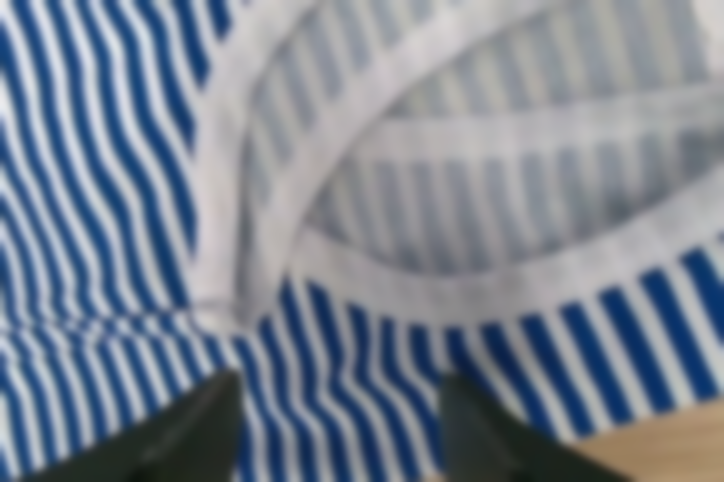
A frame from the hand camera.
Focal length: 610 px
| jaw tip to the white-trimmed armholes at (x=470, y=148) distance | 7.2cm |
